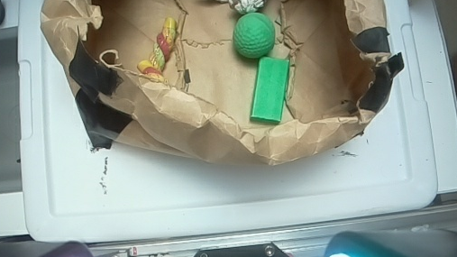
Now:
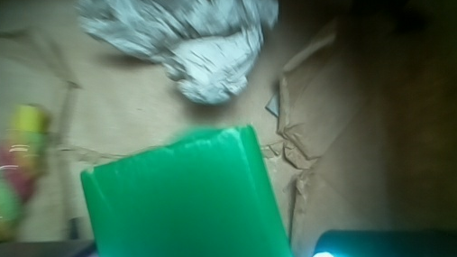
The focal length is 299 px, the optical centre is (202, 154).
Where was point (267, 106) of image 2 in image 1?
[275, 20]
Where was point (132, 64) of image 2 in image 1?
[211, 3]
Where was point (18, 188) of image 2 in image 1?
[166, 53]
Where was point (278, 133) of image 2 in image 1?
[281, 32]
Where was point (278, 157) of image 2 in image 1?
[281, 43]
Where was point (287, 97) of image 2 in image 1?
[284, 14]
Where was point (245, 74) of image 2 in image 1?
[262, 0]
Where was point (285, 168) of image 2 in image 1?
[285, 48]
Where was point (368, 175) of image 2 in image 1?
[327, 51]
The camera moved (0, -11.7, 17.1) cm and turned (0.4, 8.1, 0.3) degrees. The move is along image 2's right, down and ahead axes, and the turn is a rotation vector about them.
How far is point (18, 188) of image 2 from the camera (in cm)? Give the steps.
In image 1: (166, 53)
Lens distortion: too large to triangulate
Depth: about 12.6 cm
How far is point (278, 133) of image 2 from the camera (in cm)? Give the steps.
In image 1: (281, 32)
Lens distortion: small
Corrected for the turn = (281, 32) rotated by (-0.4, -8.1, -0.3) degrees = (236, 37)
Disparity in y = 37 - 133 = -96 px
Pixels from centre = 37 - 154 = -117 px
Depth = (focal length * move down - pixels from centre * move ahead) / disparity = (299 * (-11.7) - (-117) * 17.1) / (-96) = (-3498.3 - (-2000.7)) / (-96) = -1497.6 / (-96) = 15.6 cm
